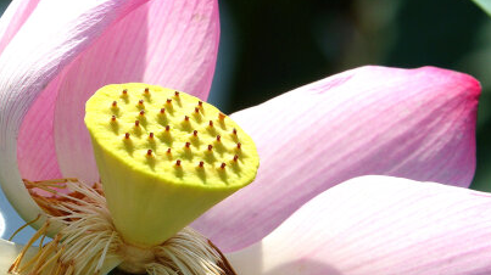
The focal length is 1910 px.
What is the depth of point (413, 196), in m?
0.409
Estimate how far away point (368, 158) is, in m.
0.438
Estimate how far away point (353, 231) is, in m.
0.415
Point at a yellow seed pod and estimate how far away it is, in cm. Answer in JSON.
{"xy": [165, 158], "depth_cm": 40.8}
